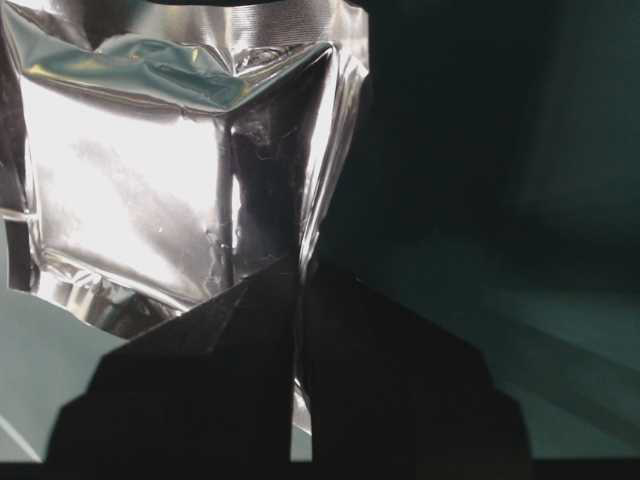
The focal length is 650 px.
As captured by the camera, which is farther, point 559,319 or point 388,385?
point 559,319

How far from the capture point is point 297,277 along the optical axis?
0.135 m

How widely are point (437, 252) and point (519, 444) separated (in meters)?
0.063

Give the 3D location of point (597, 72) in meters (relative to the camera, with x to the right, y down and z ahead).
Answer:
(0.047, -0.029, 0.107)

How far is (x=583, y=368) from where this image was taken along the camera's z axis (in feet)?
0.404

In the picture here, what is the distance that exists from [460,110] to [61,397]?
22.5cm

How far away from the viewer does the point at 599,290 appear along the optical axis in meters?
0.117

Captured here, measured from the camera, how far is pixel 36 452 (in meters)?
0.316

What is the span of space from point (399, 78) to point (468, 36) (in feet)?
0.056

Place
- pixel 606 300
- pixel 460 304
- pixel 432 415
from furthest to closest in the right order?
pixel 460 304, pixel 606 300, pixel 432 415

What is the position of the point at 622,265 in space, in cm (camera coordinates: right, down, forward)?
(5.3, 0.3, 11.3)

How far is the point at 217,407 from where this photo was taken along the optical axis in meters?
0.079

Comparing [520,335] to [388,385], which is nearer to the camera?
[388,385]

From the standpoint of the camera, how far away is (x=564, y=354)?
0.410 ft

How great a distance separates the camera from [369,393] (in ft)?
0.262

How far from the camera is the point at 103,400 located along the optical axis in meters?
0.079

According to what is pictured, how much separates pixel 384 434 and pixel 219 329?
0.034 metres

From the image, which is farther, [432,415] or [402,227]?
[402,227]

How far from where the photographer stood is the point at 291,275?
13.4 cm

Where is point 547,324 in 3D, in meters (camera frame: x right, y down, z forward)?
(0.045, 0.015, 0.126)

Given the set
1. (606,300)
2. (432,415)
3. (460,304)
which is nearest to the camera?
(432,415)

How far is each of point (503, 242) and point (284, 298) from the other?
44 millimetres
